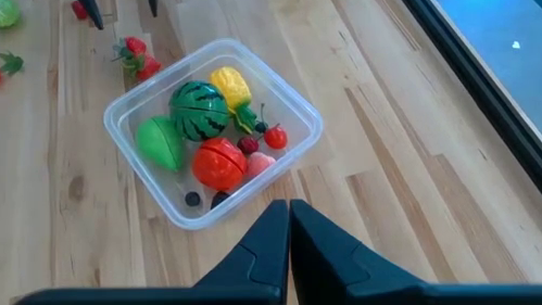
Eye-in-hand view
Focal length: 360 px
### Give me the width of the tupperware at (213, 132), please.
Approx. 20.0 centimeters.

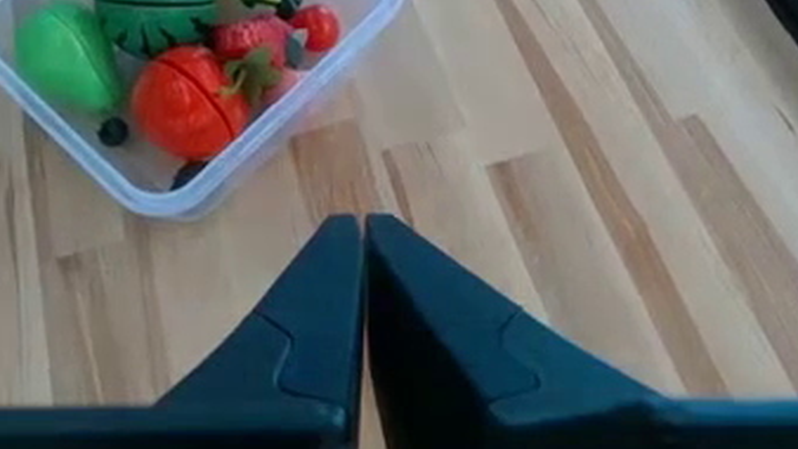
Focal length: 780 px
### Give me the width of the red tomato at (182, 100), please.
Approx. 5.0 centimeters.

